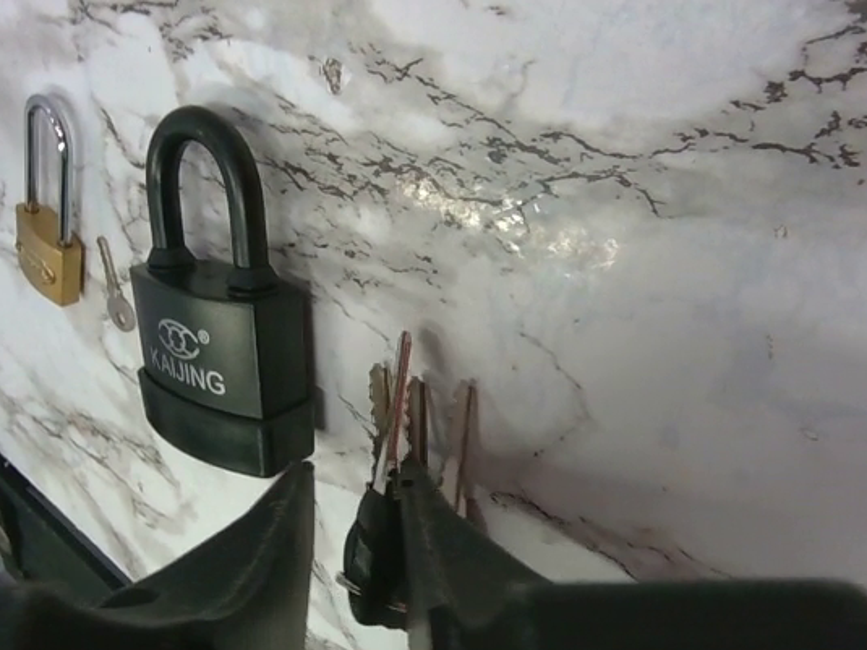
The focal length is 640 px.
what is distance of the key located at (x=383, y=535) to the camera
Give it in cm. 14.8 cm
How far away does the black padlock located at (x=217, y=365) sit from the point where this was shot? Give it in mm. 157 mm
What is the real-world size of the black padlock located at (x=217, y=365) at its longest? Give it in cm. 8.9 cm
